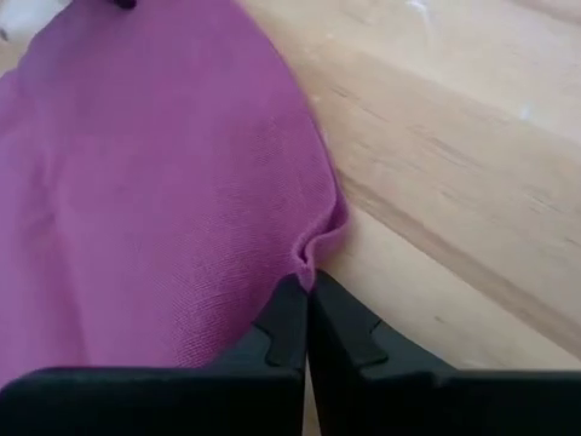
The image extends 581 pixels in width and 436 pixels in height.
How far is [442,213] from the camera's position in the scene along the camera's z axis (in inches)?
4.14

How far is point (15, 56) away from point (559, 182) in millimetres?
289

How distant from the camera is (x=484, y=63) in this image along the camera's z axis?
0.376 feet

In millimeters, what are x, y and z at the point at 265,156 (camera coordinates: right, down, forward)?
(-9, -21, 134)

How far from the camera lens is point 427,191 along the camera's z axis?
10.8cm

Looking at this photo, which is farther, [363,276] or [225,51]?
[225,51]

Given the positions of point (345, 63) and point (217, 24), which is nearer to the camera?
point (345, 63)

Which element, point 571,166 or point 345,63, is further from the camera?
point 345,63

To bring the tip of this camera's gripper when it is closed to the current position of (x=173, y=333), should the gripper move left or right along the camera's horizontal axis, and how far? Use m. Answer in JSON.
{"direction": "left", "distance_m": 0.044}

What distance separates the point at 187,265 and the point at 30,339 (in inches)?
3.19

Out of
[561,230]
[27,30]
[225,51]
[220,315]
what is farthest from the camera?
[27,30]

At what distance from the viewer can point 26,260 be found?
0.562 feet

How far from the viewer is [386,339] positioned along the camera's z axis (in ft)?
0.22

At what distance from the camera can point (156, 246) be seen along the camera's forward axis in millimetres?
143

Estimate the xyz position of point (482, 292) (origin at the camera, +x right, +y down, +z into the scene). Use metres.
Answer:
(0.046, 0.018, 0.095)

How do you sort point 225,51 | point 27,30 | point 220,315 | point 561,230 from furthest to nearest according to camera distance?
point 27,30
point 225,51
point 220,315
point 561,230

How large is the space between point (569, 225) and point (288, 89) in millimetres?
93

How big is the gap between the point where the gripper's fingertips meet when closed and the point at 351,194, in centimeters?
3.1

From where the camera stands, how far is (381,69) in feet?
0.42

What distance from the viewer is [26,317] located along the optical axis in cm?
16.0

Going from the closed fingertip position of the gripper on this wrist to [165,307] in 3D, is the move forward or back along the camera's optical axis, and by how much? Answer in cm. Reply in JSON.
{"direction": "forward", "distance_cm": 2.3}

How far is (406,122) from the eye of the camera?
11.8 cm

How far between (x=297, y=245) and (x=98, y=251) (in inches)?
3.51

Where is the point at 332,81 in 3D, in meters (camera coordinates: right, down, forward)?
(0.014, -0.046, 0.133)

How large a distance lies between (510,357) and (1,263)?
0.21 m

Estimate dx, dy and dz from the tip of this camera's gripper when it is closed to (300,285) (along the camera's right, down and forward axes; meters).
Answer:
(-0.002, -0.004, -0.016)

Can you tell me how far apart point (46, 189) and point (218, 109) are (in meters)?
0.10
